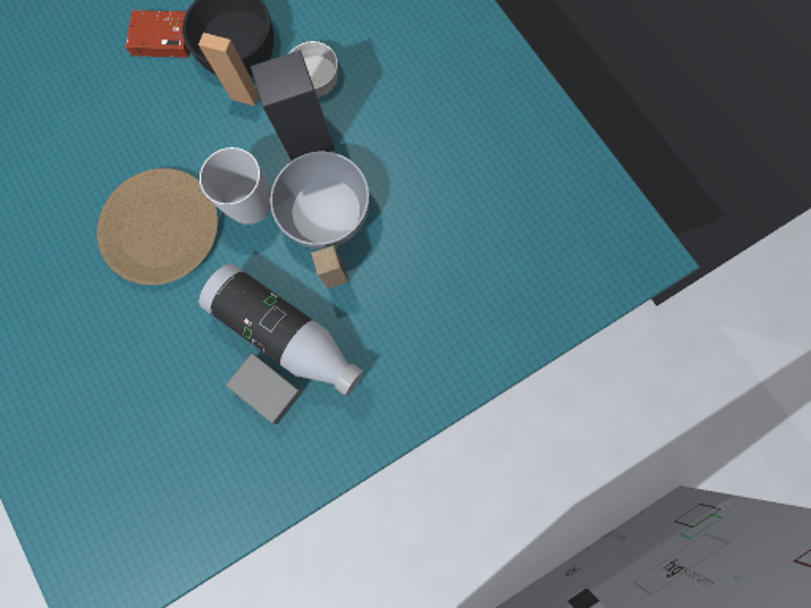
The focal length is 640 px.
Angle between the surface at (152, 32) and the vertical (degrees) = 90
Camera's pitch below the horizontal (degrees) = 77
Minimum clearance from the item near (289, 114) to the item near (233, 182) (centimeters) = 3.4
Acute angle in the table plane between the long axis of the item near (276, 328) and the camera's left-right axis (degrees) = 35
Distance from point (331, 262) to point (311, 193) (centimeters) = 11.7
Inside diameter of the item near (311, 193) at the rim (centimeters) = 9.9
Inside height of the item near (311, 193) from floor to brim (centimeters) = 4.0
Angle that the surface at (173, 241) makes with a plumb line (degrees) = 90
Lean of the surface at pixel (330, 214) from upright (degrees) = 90
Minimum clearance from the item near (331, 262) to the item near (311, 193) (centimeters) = 0.9
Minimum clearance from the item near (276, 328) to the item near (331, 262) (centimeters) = 3.7
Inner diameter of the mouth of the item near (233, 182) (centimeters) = 5.9
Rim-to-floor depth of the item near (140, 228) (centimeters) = 0.8
